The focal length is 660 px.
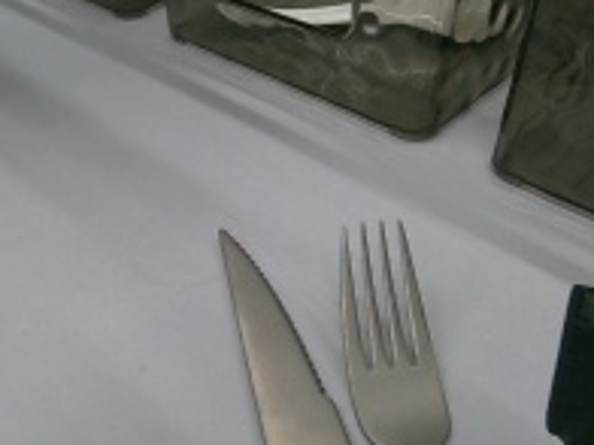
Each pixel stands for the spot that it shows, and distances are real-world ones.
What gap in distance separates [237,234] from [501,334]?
0.087 m

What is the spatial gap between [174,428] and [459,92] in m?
0.165

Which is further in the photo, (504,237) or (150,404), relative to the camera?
(504,237)

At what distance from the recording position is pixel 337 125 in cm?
26.8

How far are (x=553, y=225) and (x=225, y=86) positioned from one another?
5.72 inches

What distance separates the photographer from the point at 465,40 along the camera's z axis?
244mm

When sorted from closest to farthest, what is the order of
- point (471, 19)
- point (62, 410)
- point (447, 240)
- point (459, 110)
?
point (62, 410), point (447, 240), point (471, 19), point (459, 110)

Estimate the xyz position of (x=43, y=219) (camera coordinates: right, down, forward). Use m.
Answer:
(-0.092, -0.001, 0.229)

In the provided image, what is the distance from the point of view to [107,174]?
248mm

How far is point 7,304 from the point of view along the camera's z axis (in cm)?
19.9

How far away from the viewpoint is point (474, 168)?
246mm

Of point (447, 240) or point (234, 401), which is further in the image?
point (447, 240)

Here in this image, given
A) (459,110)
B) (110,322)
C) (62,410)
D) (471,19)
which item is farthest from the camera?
(459,110)

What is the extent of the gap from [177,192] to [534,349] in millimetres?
128

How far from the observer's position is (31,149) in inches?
10.26

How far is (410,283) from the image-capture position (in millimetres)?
196

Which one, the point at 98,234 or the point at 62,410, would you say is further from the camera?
the point at 98,234

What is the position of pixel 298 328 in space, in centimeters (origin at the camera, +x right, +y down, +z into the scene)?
(0.0, 3.1, 19.3)

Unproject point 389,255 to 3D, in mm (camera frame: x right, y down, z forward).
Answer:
(28, 11, 213)

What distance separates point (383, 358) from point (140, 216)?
0.326 feet

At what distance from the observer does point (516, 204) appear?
23.1 cm

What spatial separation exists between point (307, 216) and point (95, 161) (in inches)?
3.51

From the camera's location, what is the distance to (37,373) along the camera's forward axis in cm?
18.0
